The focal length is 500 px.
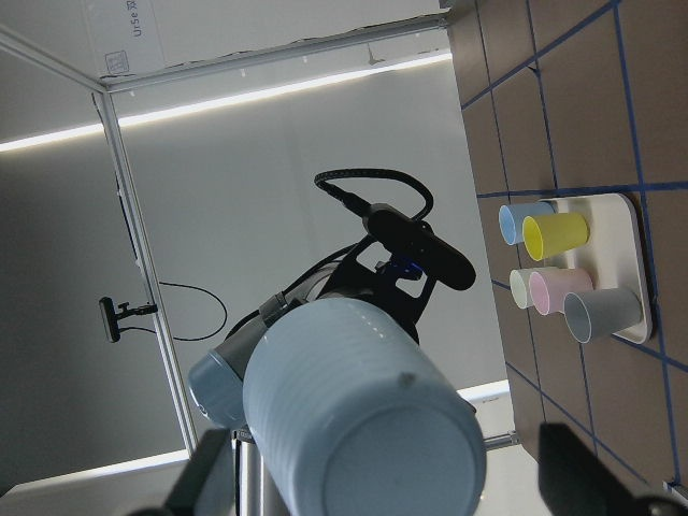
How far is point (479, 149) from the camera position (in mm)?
1260

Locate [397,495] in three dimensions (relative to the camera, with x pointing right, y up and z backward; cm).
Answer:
(2.0, -9.1, -19.3)

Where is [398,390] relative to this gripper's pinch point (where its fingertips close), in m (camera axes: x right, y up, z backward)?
(0.008, 0.007, -0.030)

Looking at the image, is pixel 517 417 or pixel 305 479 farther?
pixel 517 417

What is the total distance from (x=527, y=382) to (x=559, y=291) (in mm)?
529

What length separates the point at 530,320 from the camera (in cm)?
115.9

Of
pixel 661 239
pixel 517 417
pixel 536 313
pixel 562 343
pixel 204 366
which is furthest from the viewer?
pixel 517 417

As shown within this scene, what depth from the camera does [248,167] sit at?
2555mm

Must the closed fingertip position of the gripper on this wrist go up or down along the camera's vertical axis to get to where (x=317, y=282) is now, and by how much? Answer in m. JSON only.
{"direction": "up", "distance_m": 0.037}

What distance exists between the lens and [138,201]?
1370 millimetres

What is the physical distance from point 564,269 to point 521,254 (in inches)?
7.90

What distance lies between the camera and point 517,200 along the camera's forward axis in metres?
1.085

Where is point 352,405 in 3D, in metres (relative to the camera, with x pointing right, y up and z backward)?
(0.002, -0.055, -0.186)

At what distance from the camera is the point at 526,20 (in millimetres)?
879

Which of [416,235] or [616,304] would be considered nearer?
[416,235]

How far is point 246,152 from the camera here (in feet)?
8.351

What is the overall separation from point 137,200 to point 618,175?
116.0 cm

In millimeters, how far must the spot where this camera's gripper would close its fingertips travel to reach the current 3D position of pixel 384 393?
29

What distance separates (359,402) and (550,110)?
0.816 m

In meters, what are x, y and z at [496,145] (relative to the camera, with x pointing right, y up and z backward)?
(0.343, 0.258, -1.146)

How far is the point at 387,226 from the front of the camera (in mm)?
360

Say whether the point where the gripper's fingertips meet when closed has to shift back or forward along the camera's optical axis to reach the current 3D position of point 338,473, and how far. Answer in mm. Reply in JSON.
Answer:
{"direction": "forward", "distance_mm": 24}

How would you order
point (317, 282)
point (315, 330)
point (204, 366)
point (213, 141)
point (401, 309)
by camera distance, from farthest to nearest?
point (213, 141) → point (204, 366) → point (317, 282) → point (401, 309) → point (315, 330)

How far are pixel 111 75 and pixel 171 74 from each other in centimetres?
15.4

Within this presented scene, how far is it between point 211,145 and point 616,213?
2173 mm

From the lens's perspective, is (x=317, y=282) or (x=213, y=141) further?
(x=213, y=141)

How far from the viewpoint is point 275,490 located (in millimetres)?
572
